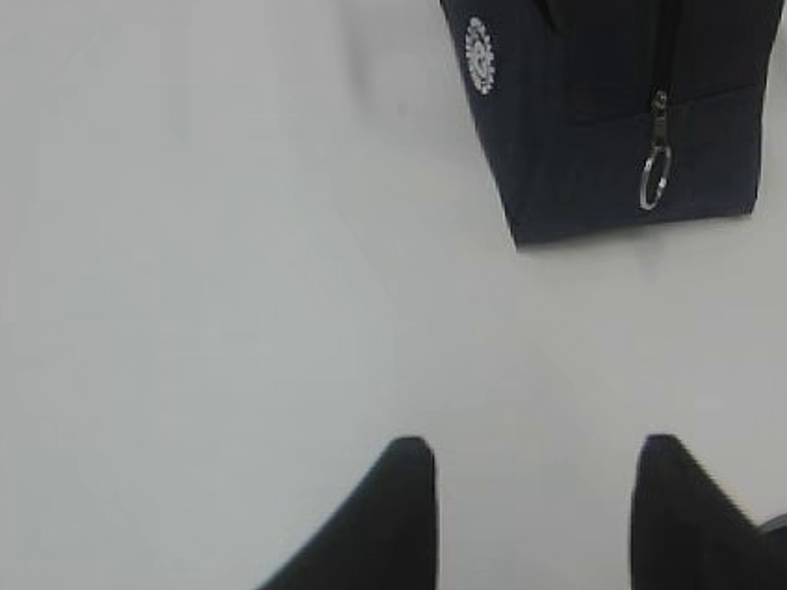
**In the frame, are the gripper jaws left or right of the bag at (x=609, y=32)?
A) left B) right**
A)

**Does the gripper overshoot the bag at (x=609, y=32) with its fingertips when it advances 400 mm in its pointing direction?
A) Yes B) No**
A)

